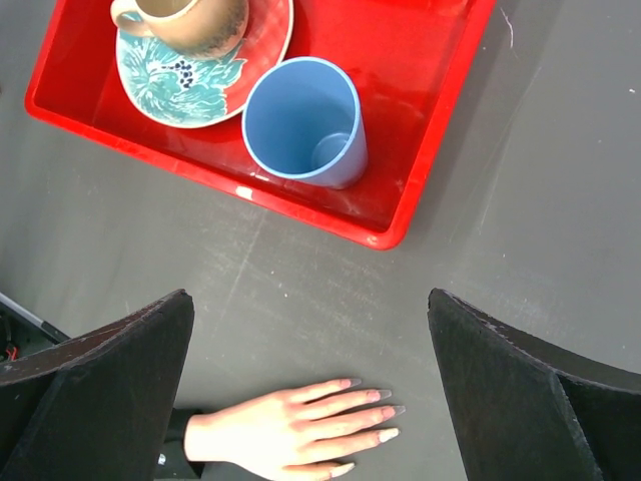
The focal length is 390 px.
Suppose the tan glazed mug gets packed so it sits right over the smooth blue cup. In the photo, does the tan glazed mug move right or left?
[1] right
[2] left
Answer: 1
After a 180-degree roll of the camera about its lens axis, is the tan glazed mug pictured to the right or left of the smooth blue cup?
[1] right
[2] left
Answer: 1
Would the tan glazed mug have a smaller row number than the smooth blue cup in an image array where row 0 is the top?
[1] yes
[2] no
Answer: 1
